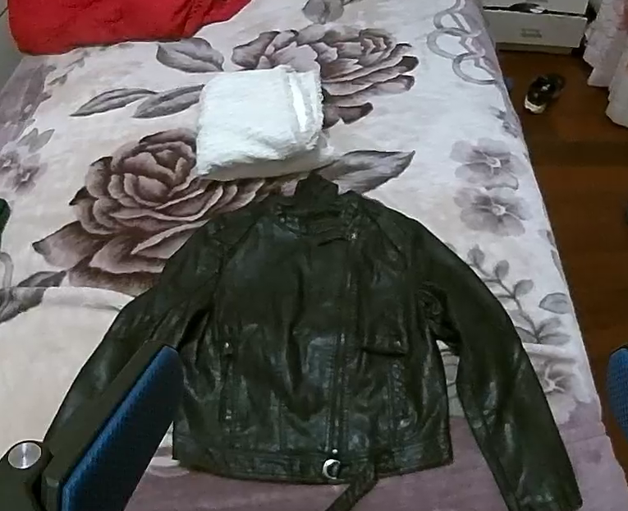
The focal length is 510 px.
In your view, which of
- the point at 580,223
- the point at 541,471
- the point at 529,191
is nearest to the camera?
the point at 541,471

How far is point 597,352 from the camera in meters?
1.28

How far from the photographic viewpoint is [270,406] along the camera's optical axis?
766 mm

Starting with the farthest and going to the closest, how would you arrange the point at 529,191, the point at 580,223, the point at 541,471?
the point at 580,223 > the point at 529,191 > the point at 541,471

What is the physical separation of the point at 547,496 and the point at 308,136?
776 millimetres

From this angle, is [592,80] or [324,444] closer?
[324,444]

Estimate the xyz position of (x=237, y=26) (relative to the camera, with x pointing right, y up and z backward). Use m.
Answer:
(-0.243, 0.656, -1.363)

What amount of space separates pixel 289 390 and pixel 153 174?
0.57m

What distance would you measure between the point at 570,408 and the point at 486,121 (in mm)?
674

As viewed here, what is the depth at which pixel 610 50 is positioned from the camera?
1.61m

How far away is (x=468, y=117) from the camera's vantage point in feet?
3.61

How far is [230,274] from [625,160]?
5.057 ft

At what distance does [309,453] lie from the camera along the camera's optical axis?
72.6cm

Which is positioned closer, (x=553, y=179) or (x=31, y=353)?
(x=31, y=353)

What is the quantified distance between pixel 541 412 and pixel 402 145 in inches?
24.78

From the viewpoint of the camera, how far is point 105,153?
1.12 m

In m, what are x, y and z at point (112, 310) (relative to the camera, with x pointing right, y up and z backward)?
(-0.379, -0.107, -0.889)

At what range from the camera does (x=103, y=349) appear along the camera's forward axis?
32.81 inches

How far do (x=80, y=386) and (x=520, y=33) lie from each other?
2.00 m

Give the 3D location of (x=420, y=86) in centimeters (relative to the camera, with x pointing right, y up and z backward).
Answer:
(25.7, 41.4, -117.2)

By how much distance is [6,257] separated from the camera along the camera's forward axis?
981 mm

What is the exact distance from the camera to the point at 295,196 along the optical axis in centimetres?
99.6

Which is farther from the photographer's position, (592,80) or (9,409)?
(592,80)
